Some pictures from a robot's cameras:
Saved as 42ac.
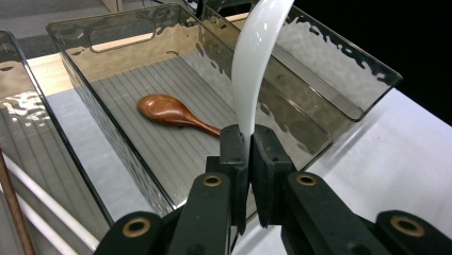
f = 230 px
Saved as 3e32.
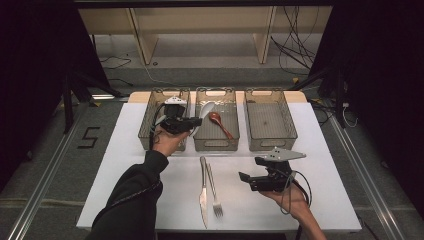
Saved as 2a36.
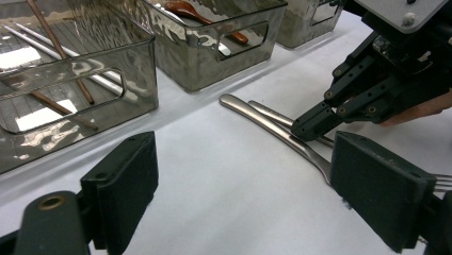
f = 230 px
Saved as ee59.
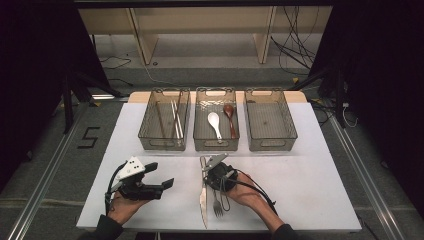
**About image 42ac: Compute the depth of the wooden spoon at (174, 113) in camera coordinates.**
about 0.267 meters

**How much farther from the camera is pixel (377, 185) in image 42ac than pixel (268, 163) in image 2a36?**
0.082 meters

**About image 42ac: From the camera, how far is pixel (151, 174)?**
about 0.155 meters

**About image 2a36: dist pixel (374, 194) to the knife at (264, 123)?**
about 0.166 meters

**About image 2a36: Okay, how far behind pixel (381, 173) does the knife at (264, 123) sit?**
about 0.166 meters

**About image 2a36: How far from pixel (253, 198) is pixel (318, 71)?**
about 0.229 meters

